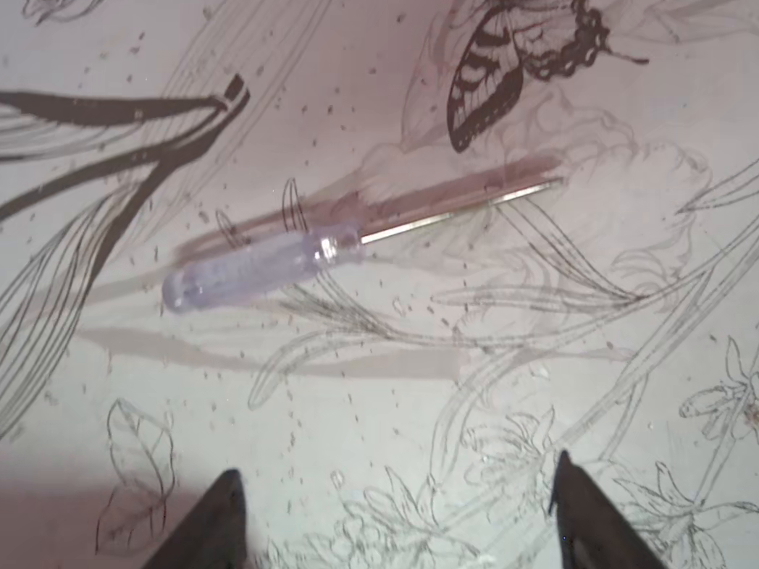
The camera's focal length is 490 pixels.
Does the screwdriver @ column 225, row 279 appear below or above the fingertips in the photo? above
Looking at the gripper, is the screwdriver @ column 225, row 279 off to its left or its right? left
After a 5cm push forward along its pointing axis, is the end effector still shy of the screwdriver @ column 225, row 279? yes
